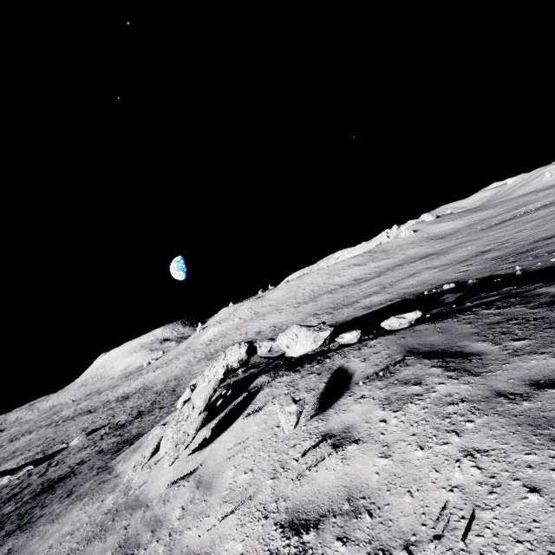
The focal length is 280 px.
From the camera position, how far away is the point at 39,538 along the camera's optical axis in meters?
5.45

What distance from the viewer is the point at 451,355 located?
3924 millimetres

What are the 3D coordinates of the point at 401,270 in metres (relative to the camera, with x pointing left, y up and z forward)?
(-21.07, 1.11, 47.31)

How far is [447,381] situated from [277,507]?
244 cm

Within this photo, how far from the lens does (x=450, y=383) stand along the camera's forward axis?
3.32 metres

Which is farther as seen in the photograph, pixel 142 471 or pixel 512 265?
pixel 512 265

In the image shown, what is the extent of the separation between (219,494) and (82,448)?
28614 mm

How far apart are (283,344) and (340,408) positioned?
2659mm

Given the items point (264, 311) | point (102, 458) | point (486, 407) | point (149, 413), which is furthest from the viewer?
point (264, 311)

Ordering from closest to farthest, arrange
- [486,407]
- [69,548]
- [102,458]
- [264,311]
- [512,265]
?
[486,407]
[69,548]
[102,458]
[512,265]
[264,311]

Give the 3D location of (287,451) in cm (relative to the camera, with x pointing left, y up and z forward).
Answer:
(-14, -241, 385)

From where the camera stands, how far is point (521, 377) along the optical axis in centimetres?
297

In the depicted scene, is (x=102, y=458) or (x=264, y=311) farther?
(x=264, y=311)

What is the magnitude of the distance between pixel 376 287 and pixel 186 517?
4292 cm

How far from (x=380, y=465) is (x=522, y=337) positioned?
2680 mm

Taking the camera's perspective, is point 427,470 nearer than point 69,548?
Yes

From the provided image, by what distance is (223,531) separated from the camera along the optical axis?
3.15 metres

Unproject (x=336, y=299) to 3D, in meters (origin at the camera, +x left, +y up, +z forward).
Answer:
(-10.48, -3.90, 48.97)

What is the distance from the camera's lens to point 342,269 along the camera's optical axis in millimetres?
75500

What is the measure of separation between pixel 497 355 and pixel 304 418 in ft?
9.21

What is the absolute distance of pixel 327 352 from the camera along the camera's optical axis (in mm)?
7207

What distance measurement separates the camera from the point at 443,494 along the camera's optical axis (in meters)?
2.20

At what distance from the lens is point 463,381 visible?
326 cm
